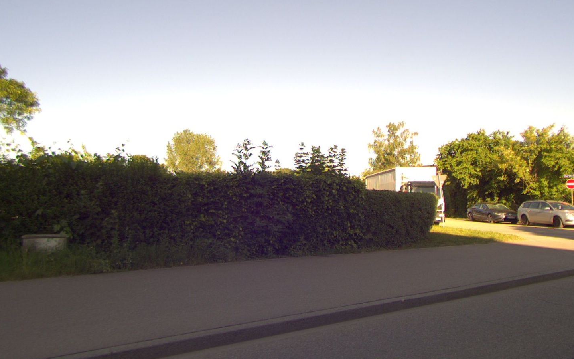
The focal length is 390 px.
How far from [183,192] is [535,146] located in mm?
26776

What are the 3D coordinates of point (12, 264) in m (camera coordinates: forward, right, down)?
(6.97, -5.05, 1.50)

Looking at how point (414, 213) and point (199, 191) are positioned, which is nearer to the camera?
point (199, 191)

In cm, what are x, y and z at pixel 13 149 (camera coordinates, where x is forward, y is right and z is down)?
(790, -566, -61)

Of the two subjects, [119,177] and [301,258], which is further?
[301,258]

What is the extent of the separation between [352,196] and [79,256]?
689cm

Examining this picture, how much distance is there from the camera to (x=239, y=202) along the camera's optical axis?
9277mm

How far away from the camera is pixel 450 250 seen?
11159 mm

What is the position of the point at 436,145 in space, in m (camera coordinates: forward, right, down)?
(35.43, 13.18, -2.84)

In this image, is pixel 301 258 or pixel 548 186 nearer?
pixel 301 258

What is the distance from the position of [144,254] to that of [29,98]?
5.48 meters

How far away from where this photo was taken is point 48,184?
7818 mm

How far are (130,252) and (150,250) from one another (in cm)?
43

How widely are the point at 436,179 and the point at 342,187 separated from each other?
12.5 metres

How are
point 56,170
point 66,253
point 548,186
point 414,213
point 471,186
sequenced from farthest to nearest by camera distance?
point 471,186
point 548,186
point 414,213
point 56,170
point 66,253

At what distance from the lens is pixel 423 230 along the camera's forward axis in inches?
600

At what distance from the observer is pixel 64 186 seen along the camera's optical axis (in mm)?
7918

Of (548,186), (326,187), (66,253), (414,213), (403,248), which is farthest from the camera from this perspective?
(548,186)

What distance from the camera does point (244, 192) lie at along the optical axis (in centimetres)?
928

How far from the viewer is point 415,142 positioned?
184 ft

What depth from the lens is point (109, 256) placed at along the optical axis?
7719 millimetres

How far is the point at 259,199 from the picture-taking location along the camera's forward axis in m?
9.38

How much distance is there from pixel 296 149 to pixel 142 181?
4398mm
